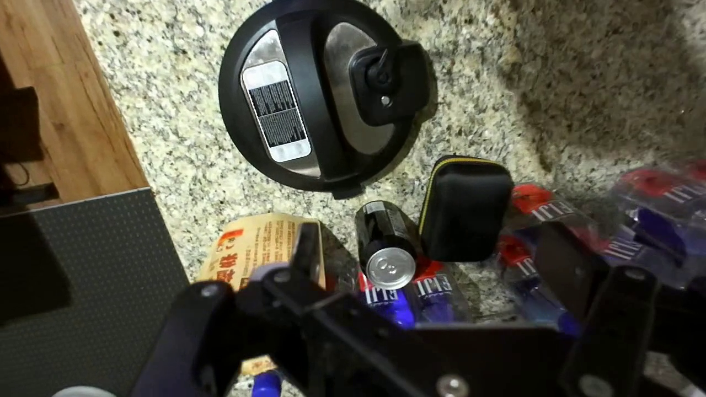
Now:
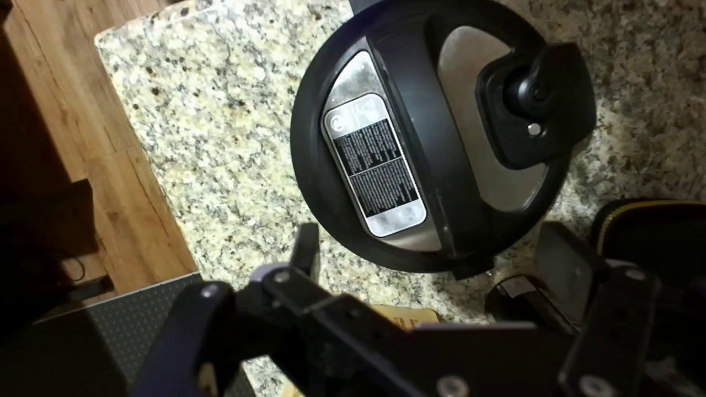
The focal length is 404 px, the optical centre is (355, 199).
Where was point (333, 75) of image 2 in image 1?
[252, 43]
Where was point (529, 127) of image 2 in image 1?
[382, 98]
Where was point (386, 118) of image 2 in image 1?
[286, 79]
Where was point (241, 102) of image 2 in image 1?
[184, 51]
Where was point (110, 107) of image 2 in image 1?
[58, 18]
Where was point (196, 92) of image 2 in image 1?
[149, 39]
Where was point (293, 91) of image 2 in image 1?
[224, 48]
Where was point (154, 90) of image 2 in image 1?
[115, 32]
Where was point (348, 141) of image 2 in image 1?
[259, 92]
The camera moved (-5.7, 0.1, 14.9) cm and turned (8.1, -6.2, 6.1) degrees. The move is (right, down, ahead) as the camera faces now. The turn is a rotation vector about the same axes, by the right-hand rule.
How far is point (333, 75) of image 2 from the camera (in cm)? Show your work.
In image 1: (252, 43)
Lens distortion: small
Without the rotation = (252, 43) rotated by (-8.1, 6.2, -6.1) degrees = (289, 117)
Parallax in x = 289 − 333 = -44 px
Pixels from centre = 289 − 355 = -66 px
Depth = (focal length × move right − pixels from centre × move ahead) ÷ parallax = (404 × (-5.7) − (-66) × 14.9) ÷ (-44) = (-2302.8 − (-983.4)) ÷ (-44) = -1319.4 ÷ (-44) = 30.0 cm
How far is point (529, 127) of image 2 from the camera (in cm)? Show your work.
In image 1: (382, 98)
Lens distortion: small
Without the rotation = (382, 98) rotated by (-8.1, 6.2, -6.1) degrees = (417, 152)
Parallax in x = 417 − 529 = -112 px
Pixels from centre = 417 − 355 = 62 px
Depth = (focal length × move right − pixels from centre × move ahead) ÷ parallax = (404 × (-5.7) − 62 × 14.9) ÷ (-112) = (-2302.8 − 923.8) ÷ (-112) = -3226.6 ÷ (-112) = 28.8 cm
